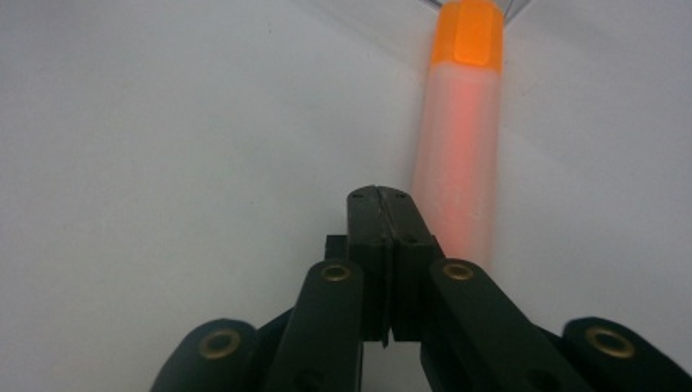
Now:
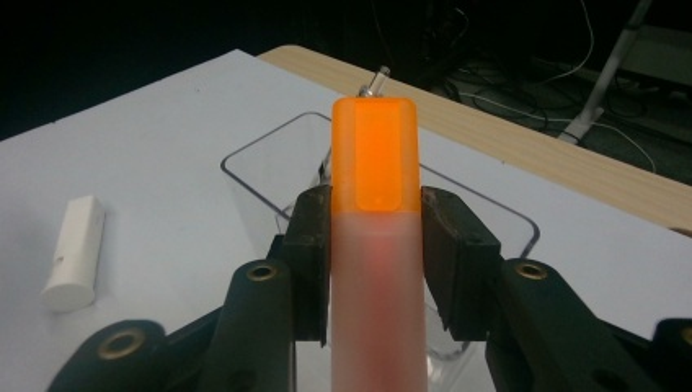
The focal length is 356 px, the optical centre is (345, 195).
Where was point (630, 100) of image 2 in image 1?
out of view
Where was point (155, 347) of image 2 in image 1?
on the gripper
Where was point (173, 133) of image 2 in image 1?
out of view
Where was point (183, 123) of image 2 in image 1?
out of view
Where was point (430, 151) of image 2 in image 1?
out of view
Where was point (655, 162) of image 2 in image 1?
out of view
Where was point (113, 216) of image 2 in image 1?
out of view
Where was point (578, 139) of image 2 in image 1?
out of view
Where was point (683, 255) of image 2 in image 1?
out of view
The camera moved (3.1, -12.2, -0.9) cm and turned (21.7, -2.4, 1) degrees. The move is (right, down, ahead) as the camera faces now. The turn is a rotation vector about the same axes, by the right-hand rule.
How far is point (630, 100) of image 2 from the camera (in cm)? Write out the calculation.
Same point in image 1: out of view, so can't triangulate
Estimated depth ≈ 151.9 cm
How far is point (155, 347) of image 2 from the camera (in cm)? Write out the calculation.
Same point in image 1: it moves with the camera, so can't triangulate
Estimated depth ≈ 5.6 cm
